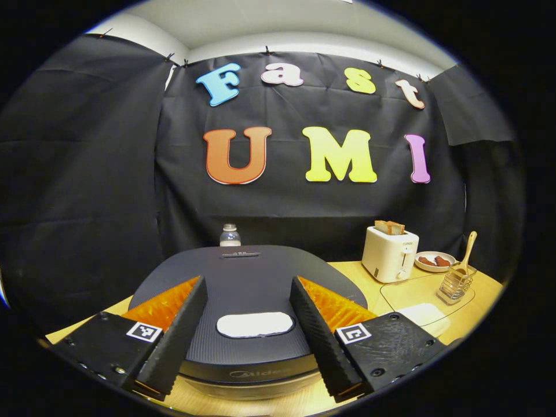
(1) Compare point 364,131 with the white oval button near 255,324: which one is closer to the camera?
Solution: the white oval button near 255,324
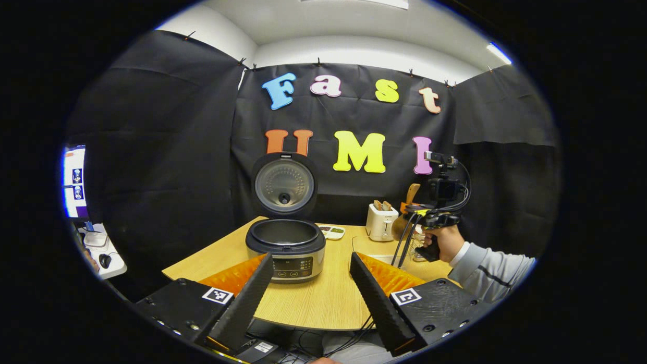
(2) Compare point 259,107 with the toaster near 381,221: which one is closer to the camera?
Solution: the toaster near 381,221
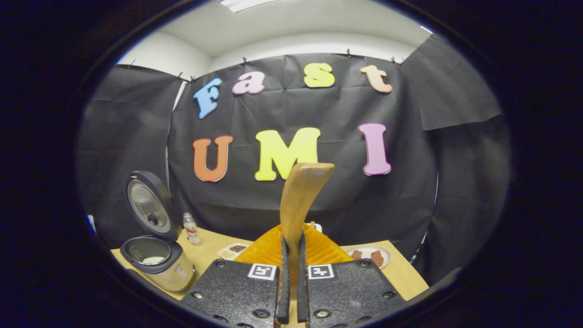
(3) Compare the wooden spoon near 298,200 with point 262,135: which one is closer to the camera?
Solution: the wooden spoon near 298,200
